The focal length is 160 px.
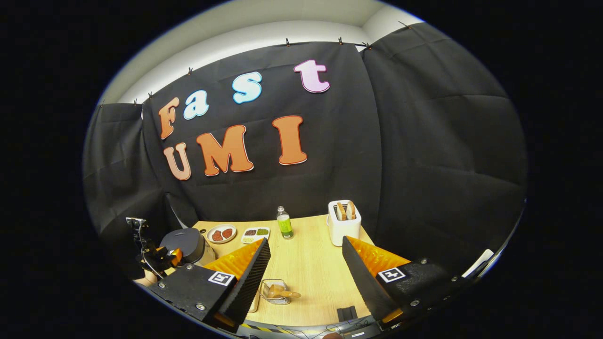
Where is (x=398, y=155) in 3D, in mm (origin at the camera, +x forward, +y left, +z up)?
(734, -550, 116)

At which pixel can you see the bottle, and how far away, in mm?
(283, 222), 678 mm

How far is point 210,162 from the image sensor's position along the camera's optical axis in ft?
2.791

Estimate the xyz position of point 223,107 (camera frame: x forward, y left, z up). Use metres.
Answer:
(0.766, 0.493, 0.464)

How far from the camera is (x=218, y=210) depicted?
957 millimetres

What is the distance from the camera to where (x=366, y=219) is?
956mm

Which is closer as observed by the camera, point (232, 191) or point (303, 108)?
point (303, 108)

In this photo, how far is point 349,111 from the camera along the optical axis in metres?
0.781

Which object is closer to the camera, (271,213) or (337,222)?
(337,222)

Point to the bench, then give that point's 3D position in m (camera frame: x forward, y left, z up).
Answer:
[306, 263], at (0.509, -0.016, -0.416)

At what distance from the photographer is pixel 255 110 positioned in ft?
2.556

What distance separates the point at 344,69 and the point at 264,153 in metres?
0.792

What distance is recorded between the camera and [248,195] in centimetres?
92.3

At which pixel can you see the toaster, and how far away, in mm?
(345,223), 533 mm

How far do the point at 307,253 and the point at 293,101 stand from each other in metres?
0.894

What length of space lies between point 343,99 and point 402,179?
0.626 metres

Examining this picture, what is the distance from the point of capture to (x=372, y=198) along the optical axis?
3.003 feet

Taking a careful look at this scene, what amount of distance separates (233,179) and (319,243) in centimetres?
66.5

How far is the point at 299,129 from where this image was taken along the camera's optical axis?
0.822 m

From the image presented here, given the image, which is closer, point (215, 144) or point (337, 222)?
point (337, 222)
